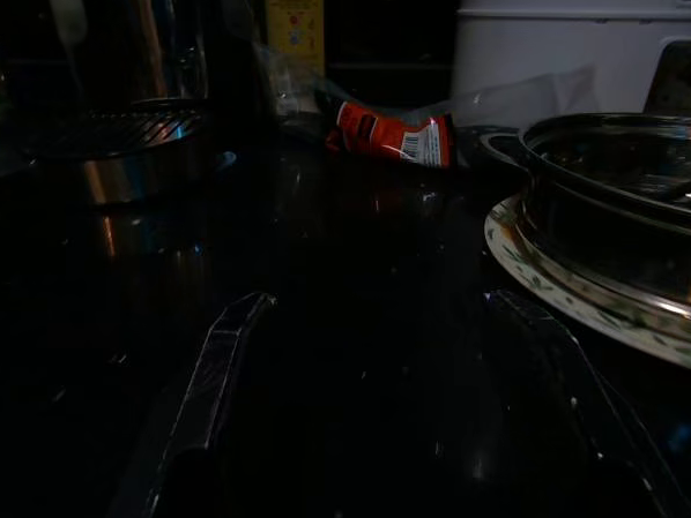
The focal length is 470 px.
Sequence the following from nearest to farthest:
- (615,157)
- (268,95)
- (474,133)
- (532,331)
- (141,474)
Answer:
(141,474) → (532,331) → (615,157) → (474,133) → (268,95)

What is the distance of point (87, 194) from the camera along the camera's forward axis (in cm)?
30.0

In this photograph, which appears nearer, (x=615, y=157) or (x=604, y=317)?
(x=604, y=317)

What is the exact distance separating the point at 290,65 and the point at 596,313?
34.0 centimetres

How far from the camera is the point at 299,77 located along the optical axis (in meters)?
0.42

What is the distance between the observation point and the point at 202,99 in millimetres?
386

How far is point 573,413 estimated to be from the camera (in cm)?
7.0

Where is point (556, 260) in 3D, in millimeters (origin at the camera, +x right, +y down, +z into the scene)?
(97, 0, 218)

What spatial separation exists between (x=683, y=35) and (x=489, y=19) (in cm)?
14.0

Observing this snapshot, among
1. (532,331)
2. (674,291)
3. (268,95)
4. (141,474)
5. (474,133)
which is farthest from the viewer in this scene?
(268,95)

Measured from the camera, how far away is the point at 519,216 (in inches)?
10.07

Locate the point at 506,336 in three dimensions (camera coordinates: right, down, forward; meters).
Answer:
(0.033, 0.016, 0.097)

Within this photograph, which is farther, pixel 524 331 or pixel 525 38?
pixel 525 38

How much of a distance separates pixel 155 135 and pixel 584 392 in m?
0.32

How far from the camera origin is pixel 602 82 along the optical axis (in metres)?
0.36

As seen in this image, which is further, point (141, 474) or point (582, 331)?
point (582, 331)

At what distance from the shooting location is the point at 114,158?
11.60 inches

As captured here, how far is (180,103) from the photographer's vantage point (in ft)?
1.24

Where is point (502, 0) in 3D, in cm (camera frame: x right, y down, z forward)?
(12.6, -20.8, 37.6)

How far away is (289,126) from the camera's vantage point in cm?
43.7

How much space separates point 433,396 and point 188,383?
0.11 metres

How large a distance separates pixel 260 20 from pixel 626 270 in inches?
15.65

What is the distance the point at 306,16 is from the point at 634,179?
0.35 meters
